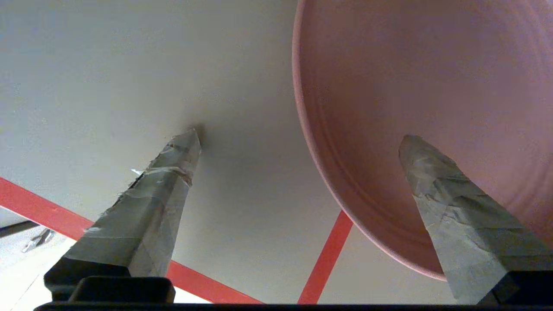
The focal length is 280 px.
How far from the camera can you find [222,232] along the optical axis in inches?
4.84

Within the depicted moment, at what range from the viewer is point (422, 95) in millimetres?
146

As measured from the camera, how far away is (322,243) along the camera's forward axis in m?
0.134

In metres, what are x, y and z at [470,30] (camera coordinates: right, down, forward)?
(0.105, -0.071, 0.150)

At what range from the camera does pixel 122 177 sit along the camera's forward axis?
11.2 cm

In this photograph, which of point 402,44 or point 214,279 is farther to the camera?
point 402,44

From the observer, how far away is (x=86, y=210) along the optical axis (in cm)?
10.8

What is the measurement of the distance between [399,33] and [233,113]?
9.4 centimetres

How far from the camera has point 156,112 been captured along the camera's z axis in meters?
0.115

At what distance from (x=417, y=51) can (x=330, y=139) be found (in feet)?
0.221

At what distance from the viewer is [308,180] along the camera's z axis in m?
0.132

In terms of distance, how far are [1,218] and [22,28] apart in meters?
0.268

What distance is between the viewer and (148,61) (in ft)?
0.375

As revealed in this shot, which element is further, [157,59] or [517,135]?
[517,135]

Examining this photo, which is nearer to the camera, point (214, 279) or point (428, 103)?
point (214, 279)

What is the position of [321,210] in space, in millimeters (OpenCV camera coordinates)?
(21, 24, 132)

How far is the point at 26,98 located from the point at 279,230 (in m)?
0.113
